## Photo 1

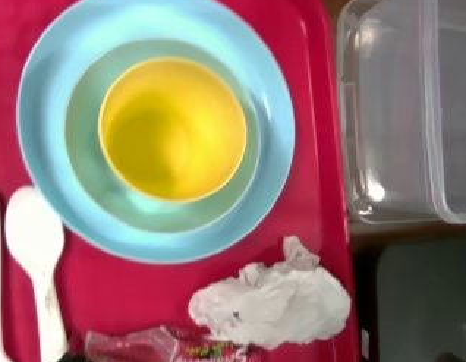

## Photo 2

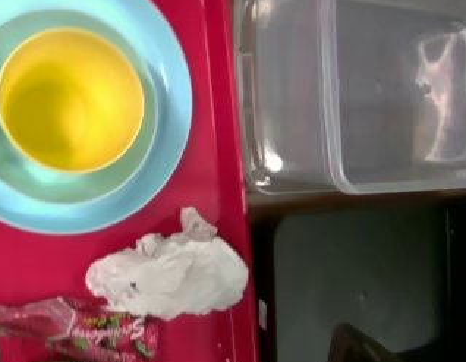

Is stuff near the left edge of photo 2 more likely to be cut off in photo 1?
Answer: No.
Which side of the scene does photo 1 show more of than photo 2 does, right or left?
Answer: Left.
